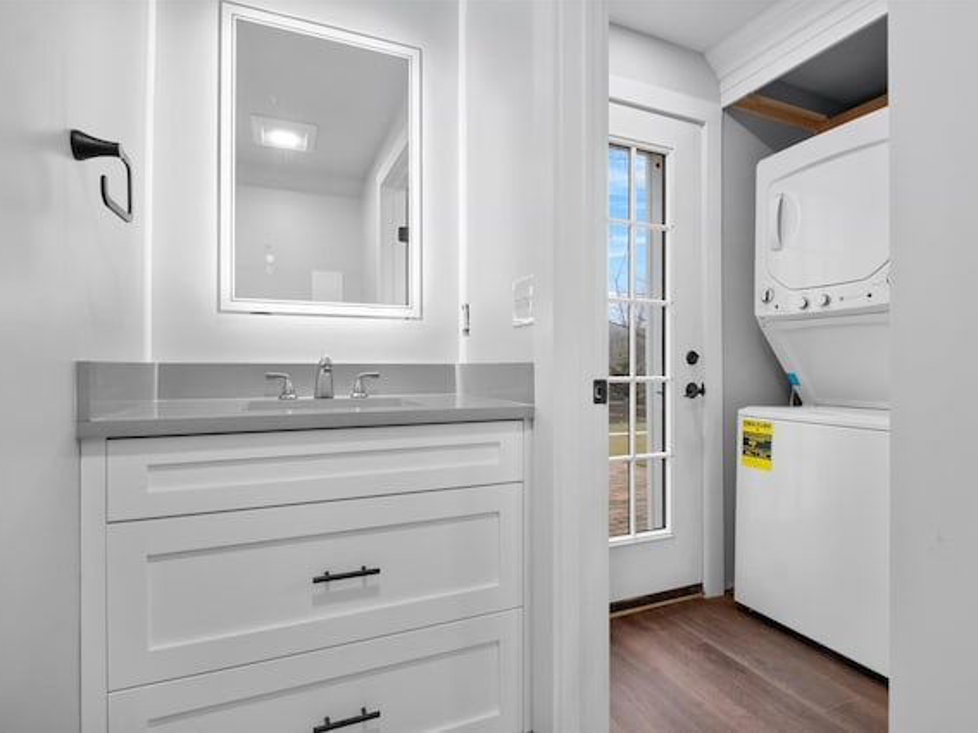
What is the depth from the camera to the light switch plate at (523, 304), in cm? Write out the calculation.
Edges: (523, 276), (524, 326)
Real span parallel to the image plane ≈ 12.9 cm
Apparent span = sqrt((524 - 523)^2 + (326 - 276)^2) = 50 px
Focal length ≈ 510 px
Distance from the camera = focal length * real span / apparent span = 510 * 12.9 / 50 = 131.6 cm
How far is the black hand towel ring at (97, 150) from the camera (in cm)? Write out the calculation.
Edges: (71, 129), (132, 221)
Real span parallel to the image plane ≈ 18.9 cm
Apparent span = sqrt((132 - 71)^2 + (221 - 129)^2) = 110 px
Distance from the camera = focal length * real span / apparent span = 510 * 18.9 / 110 = 87.6 cm
